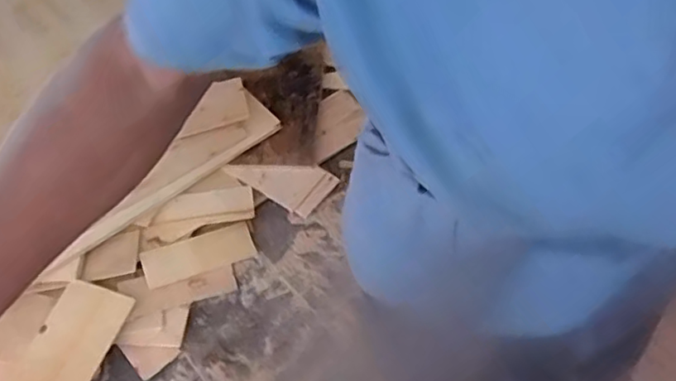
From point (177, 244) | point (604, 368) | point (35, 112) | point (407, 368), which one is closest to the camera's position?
point (35, 112)

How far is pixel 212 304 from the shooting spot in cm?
146.3

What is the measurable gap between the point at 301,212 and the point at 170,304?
41.2cm

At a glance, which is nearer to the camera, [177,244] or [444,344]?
[444,344]

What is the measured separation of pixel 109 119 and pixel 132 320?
1.14 m

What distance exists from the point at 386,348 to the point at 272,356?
27.2cm

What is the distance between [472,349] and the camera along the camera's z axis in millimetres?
1364

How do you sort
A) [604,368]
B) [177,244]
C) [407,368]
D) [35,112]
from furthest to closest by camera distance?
[177,244], [407,368], [604,368], [35,112]

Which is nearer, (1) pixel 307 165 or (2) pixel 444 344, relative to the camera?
(2) pixel 444 344

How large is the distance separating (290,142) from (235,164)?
0.17 meters

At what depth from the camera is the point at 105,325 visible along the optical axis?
140.4 cm

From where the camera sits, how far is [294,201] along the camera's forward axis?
158.8cm

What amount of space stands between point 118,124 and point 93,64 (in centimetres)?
4.3

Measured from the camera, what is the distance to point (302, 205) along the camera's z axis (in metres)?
1.59

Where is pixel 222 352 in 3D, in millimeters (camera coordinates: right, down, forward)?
(-278, 391, 1408)

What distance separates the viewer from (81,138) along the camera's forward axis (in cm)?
38.1

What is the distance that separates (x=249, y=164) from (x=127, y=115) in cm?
120.6

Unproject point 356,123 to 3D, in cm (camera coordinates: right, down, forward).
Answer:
(5.2, -19.1, 167.4)

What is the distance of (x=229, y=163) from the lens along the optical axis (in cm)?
158.3

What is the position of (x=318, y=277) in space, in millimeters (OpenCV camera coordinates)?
(-49, 224, 1495)

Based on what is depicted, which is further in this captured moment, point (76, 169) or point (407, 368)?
point (407, 368)

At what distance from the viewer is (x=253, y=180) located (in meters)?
1.58

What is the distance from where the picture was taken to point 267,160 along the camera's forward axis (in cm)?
161.9
